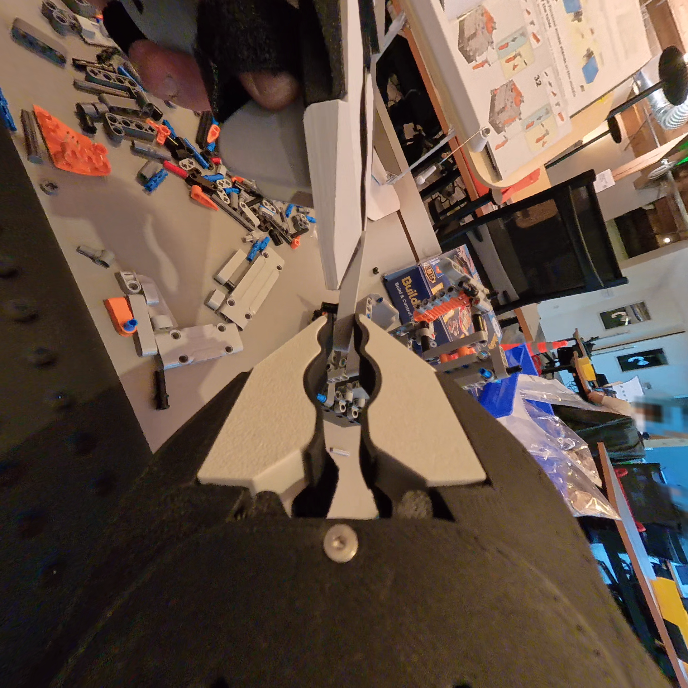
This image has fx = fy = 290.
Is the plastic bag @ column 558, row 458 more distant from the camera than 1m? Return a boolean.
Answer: False
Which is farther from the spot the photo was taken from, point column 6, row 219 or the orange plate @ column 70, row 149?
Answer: The orange plate @ column 70, row 149
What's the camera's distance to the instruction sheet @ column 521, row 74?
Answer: 0.362m
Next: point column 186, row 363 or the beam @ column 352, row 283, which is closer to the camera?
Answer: The beam @ column 352, row 283
